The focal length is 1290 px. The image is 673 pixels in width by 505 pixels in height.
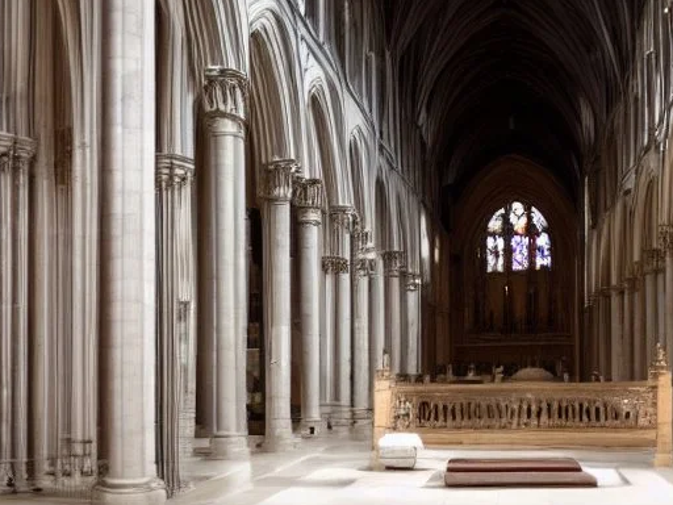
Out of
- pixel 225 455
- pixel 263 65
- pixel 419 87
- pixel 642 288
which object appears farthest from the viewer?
pixel 419 87

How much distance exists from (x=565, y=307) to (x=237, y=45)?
49747 millimetres

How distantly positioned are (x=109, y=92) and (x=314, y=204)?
13.3 meters

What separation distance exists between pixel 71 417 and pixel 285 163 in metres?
8.96

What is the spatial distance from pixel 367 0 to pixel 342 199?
7.53 meters

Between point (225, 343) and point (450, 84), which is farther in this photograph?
point (450, 84)

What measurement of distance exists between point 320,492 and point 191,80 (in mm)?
8297

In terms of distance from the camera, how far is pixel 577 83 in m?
51.8

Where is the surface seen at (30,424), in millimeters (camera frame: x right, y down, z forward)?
(-3544, 1989, 15047)

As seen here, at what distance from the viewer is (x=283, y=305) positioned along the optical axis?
22781 mm

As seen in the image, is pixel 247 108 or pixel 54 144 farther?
pixel 247 108

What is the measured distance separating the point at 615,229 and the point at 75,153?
1208 inches

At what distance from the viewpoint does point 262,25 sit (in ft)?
70.6

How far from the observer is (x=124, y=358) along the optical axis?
12.2 m

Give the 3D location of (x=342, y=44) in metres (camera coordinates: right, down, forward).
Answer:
(0.14, -4.93, 30.54)

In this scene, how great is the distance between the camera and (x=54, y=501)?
12853mm

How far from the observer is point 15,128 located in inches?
579

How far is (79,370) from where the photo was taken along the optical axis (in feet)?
50.0

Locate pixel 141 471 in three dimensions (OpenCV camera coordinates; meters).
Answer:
(-1.83, 2.05, 12.16)

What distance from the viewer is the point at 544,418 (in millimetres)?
18260

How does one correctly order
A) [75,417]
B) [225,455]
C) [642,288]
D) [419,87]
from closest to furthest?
[75,417]
[225,455]
[642,288]
[419,87]

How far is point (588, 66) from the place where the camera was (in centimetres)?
4829
